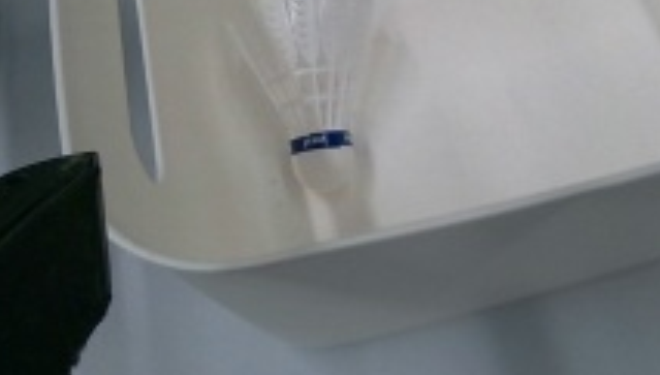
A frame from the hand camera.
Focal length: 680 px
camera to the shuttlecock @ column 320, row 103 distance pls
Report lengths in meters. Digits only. 0.29
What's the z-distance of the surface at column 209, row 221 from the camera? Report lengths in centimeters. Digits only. 23
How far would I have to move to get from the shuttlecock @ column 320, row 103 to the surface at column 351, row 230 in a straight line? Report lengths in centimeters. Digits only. 6
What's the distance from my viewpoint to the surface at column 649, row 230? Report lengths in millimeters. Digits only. 191
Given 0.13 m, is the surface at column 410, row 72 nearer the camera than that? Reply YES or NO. NO
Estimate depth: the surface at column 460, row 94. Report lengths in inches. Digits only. 12
